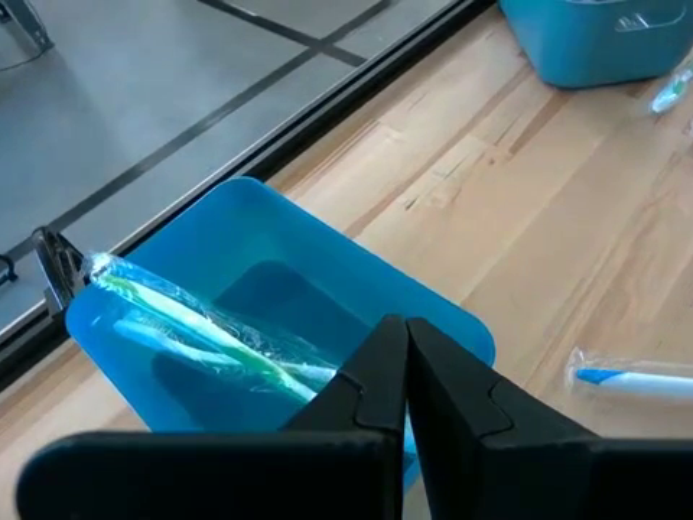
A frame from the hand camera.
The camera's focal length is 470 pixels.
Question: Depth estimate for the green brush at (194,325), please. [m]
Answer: 0.237 m.

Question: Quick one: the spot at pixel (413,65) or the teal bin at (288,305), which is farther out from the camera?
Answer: The spot at pixel (413,65).

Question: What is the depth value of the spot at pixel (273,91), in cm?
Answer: 203.4 cm.

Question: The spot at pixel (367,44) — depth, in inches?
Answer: 85.4 in.

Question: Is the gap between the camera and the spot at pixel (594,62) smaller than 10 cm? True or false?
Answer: False.

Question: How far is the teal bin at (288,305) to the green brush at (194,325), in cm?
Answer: 7.7 cm.

